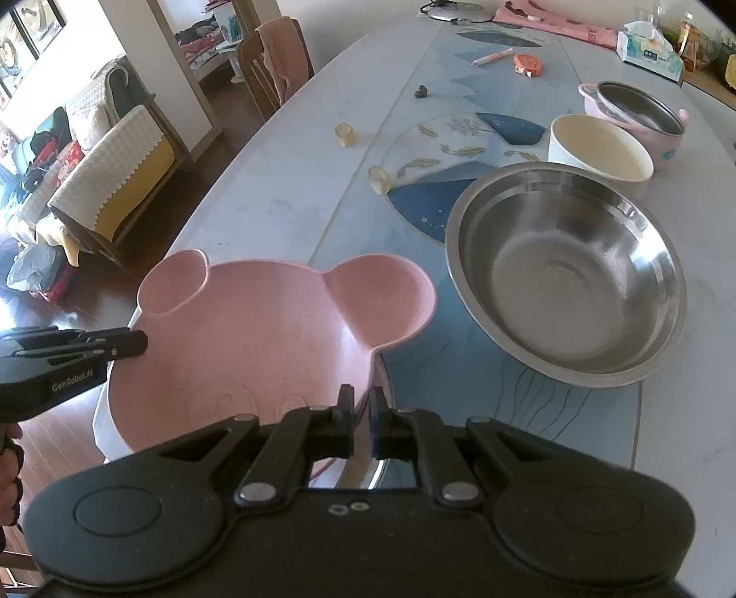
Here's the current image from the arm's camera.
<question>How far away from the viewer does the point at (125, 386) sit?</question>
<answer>0.184 metres</answer>
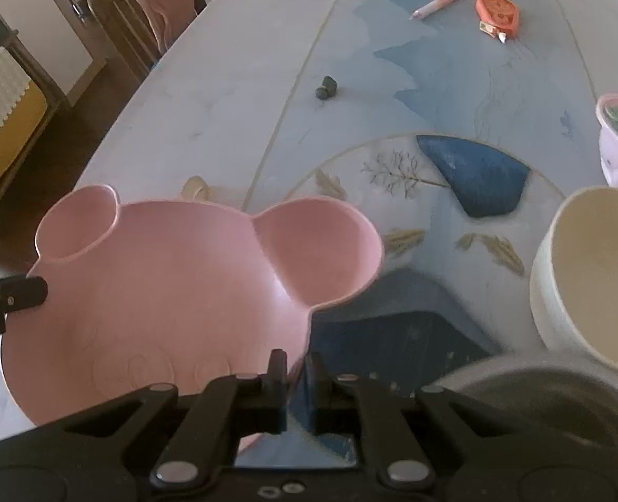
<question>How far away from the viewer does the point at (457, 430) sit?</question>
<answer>0.067 metres</answer>
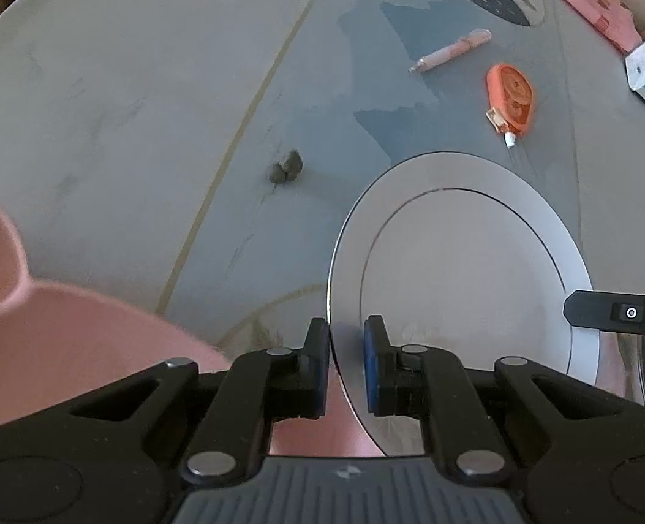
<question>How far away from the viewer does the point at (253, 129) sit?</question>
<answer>0.263 metres</answer>
